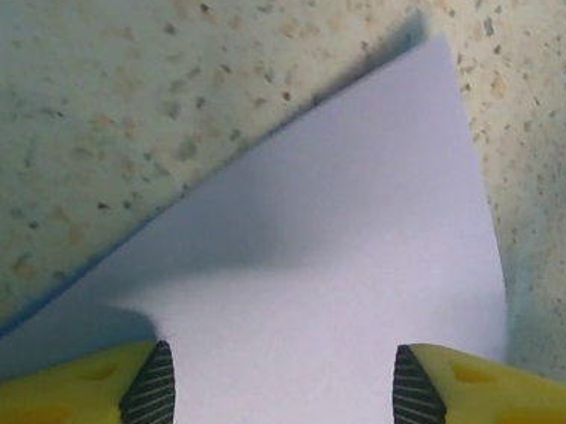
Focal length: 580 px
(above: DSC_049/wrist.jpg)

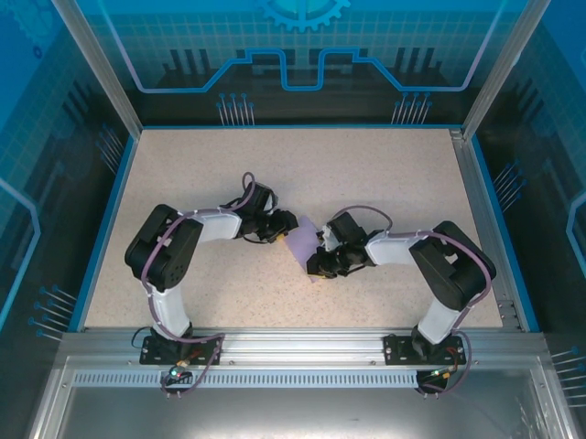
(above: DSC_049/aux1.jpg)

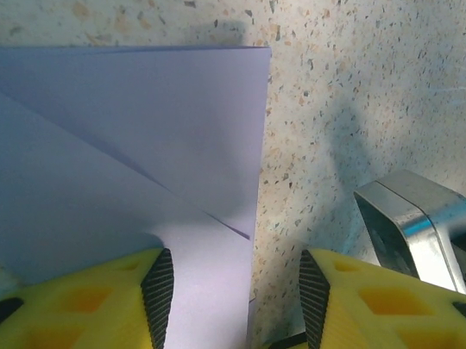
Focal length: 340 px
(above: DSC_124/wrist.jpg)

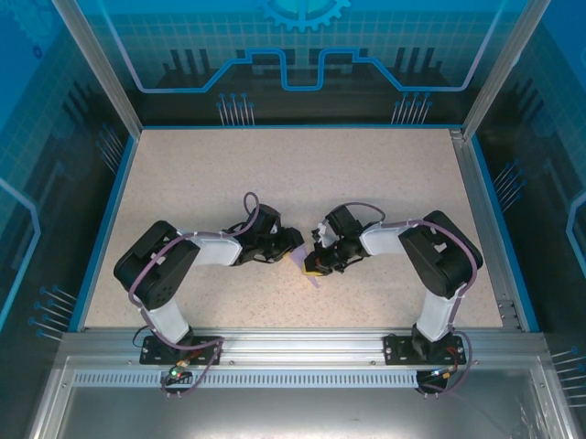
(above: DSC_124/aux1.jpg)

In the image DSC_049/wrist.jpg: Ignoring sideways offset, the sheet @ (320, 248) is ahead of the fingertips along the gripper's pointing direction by 0.027 metres.
